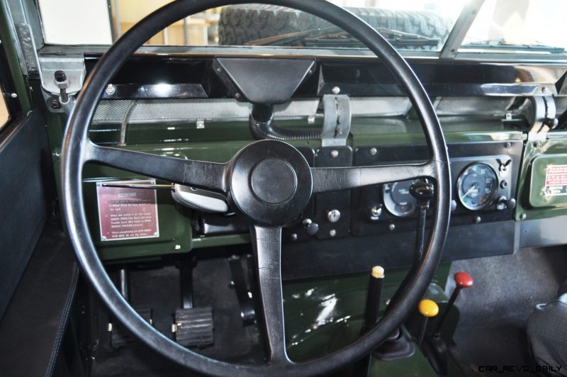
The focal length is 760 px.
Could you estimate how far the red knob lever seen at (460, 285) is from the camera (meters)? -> It's about 1.461 m away.
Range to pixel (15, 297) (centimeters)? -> I'd say 110.2 cm.
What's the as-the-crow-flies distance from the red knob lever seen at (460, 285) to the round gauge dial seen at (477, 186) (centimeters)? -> ~20.5 cm
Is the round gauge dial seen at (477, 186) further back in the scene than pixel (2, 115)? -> yes
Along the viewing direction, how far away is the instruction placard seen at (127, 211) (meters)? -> 1.255 m from the camera.
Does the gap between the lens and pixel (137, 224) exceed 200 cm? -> no
